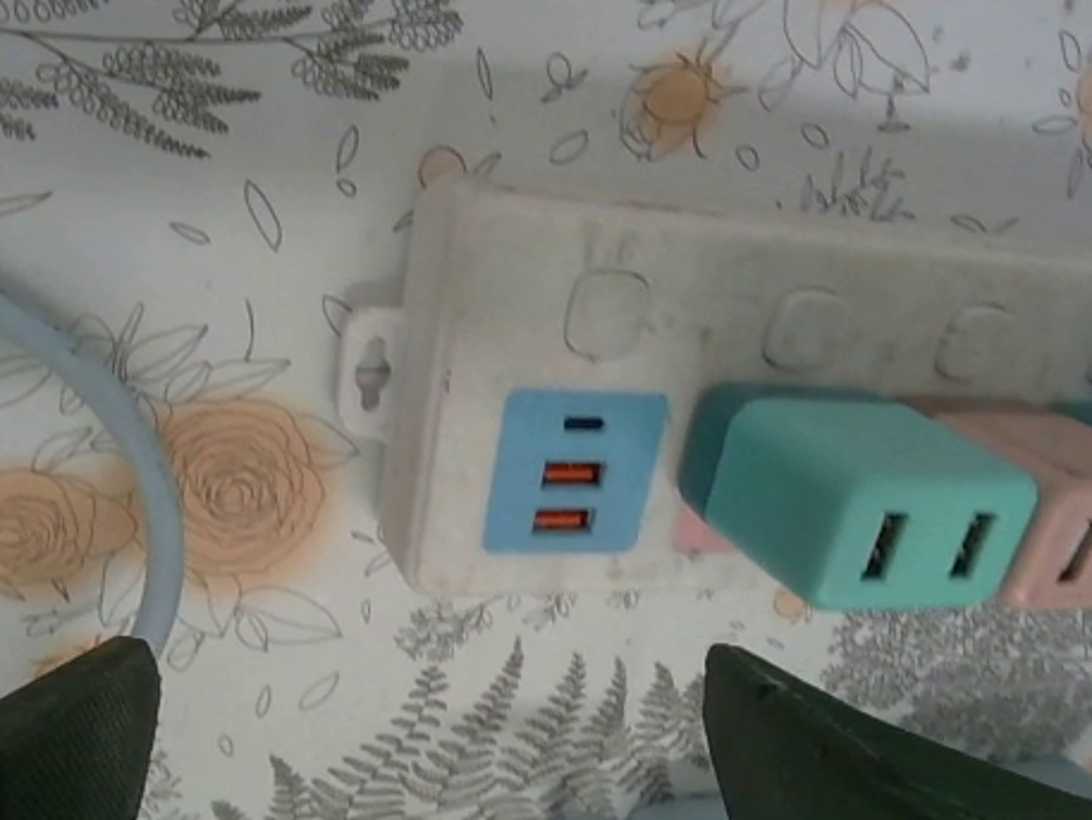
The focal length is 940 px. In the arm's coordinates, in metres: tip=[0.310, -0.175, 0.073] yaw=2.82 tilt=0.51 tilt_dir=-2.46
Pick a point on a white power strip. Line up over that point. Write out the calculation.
White power strip: pixel (536, 290)
Spot straight below the gripper: (345, 505)
Error right in the picture ≈ 0.030 m
Error up in the picture ≈ 0.050 m
Picture right, in the arm's axes = (cos(yaw), sin(yaw)) = (cos(2.82), sin(2.82)) = (-0.949, 0.316)
Picture up, in the arm's axes = (-sin(yaw), cos(yaw)) = (-0.316, -0.949)
Move = error right × picture right + error up × picture up = 0.030 × (-0.949, 0.316) + 0.050 × (-0.316, -0.949) = (-0.044, -0.038) m
Goal = tip + move = (0.310, -0.175) + (-0.044, -0.038) = (0.266, -0.213) m
Length of the move = √((-0.044)² + (-0.038)²) = 0.058 m
Lined up already (within 0.02 m)? 0.058 ≥ 0.02, so no
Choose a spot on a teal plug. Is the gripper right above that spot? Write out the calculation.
Teal plug: pixel (861, 503)
Spot straight below the gripper: (345, 505)
Error right in the picture ≈ 0.067 m
Error up in the picture ≈ 0.022 m
Picture right, in the arm's axes = (cos(yaw), sin(yaw)) = (cos(2.82), sin(2.82)) = (-0.949, 0.316)
Picture up, in the arm's axes = (-sin(yaw), cos(yaw)) = (-0.316, -0.949)
Move = error right × picture right + error up × picture up = 0.067 × (-0.949, 0.316) + 0.022 × (-0.316, -0.949) = (-0.071, 0.000) m
Goal = tip + move = (0.310, -0.175) + (-0.071, 0.000) = (0.239, -0.175) m
Length of the move = √((-0.071)² + 0.000²) = 0.071 m
Lined up (within 0.02 m)? 0.071 ≥ 0.02, so no
